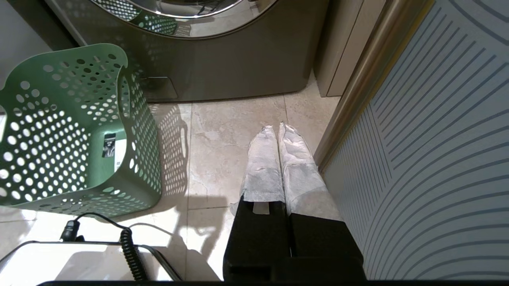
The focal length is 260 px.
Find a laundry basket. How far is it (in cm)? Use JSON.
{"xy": [60, 119], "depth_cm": 71.5}
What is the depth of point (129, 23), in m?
0.62
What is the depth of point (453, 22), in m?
0.23
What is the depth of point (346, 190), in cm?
49.3
